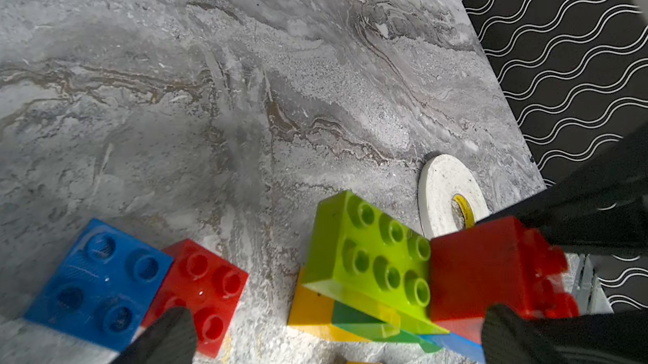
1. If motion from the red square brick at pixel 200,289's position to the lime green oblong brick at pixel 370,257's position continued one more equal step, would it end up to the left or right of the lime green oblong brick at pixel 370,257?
right
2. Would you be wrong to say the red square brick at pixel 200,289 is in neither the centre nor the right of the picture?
no
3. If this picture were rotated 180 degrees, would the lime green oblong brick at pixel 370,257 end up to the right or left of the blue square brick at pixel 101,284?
left
